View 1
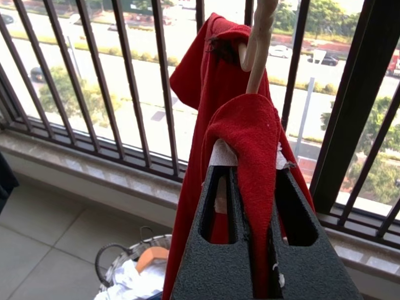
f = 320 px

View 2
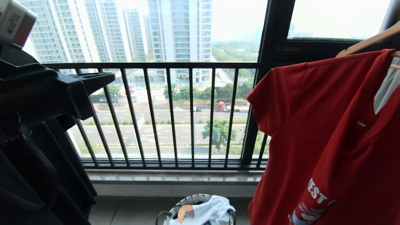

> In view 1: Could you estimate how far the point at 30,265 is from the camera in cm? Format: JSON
{"estimate_cm": 162.2}
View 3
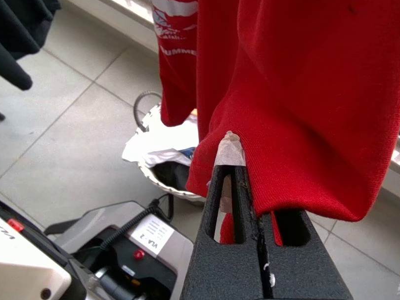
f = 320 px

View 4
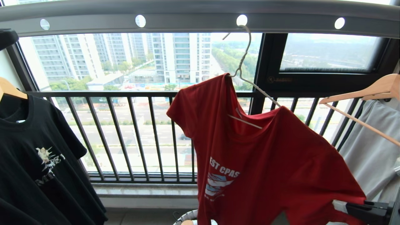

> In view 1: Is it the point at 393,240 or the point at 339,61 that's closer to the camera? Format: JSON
{"estimate": "point at 339,61"}
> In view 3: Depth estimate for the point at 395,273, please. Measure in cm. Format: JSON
{"estimate_cm": 107.9}
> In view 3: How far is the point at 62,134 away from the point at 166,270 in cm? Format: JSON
{"estimate_cm": 79.4}
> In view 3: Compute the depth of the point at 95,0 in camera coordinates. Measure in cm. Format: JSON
{"estimate_cm": 139.7}
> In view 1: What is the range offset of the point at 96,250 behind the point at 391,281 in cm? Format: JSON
{"estimate_cm": 49.6}
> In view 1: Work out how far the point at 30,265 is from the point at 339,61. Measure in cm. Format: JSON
{"estimate_cm": 166.5}
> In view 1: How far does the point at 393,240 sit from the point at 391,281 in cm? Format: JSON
{"estimate_cm": 15.9}
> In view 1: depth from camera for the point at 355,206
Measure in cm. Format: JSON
{"estimate_cm": 117.7}
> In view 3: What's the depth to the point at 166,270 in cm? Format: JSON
{"estimate_cm": 92.0}
